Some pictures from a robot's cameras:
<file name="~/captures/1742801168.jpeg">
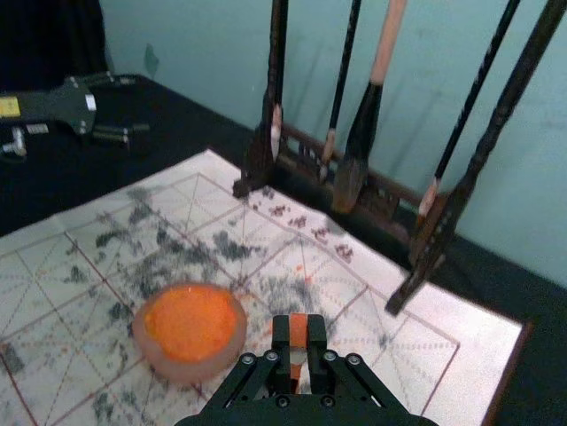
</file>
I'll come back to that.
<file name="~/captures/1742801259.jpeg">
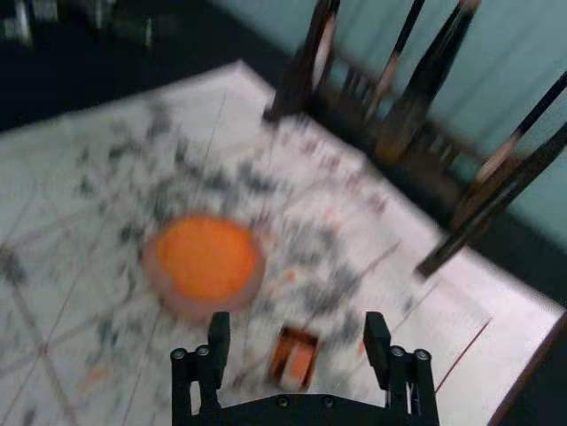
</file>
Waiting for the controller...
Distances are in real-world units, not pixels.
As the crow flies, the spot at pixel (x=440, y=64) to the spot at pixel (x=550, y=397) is 271 mm.
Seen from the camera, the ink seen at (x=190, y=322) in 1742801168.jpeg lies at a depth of 314 mm.
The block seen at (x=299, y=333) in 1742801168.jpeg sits 151 mm from the camera.
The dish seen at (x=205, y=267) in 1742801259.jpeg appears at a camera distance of 283 mm.
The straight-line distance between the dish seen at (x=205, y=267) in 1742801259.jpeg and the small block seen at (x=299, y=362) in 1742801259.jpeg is 127 mm.
